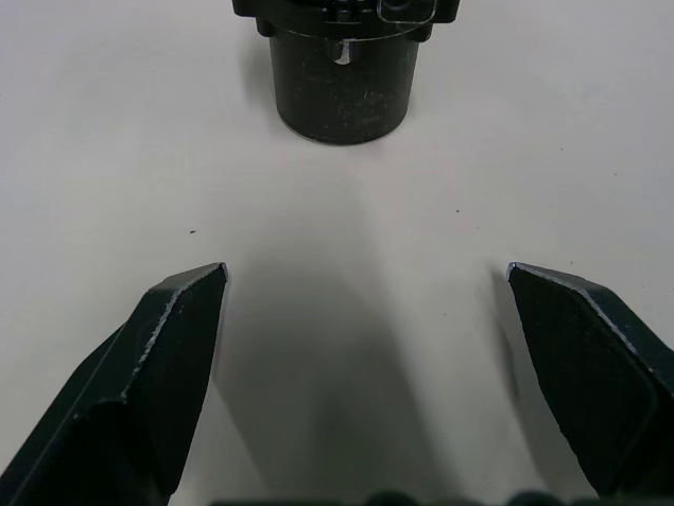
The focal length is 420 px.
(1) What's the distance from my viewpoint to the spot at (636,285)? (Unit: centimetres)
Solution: ~10.8 centimetres.
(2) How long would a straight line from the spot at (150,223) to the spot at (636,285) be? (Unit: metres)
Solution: ~0.133 metres.
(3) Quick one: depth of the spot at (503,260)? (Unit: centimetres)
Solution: ~11.3 centimetres.
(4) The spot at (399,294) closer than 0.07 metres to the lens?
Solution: No.
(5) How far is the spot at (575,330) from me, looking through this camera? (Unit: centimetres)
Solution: ~7.4 centimetres.
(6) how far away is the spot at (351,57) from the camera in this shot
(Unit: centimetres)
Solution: ~10.8 centimetres.
